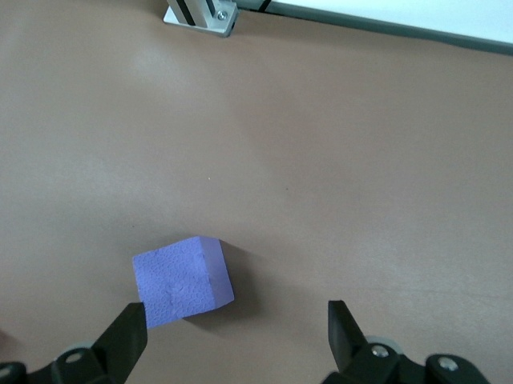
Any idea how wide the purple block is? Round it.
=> 3 inches
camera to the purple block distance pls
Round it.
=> 9 inches
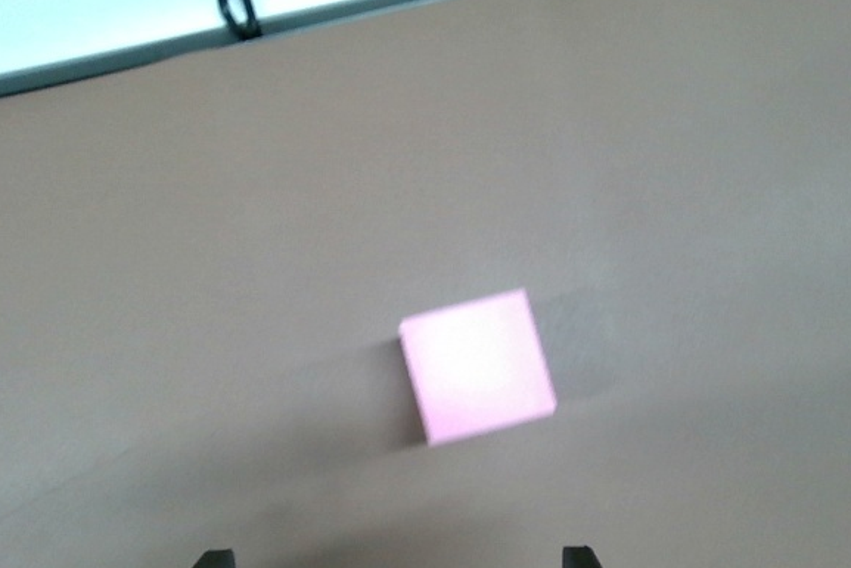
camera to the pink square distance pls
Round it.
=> 11 inches
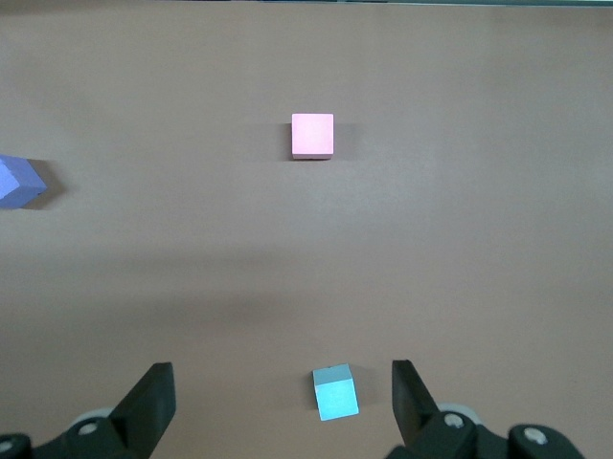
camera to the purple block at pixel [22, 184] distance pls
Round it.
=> 22 inches
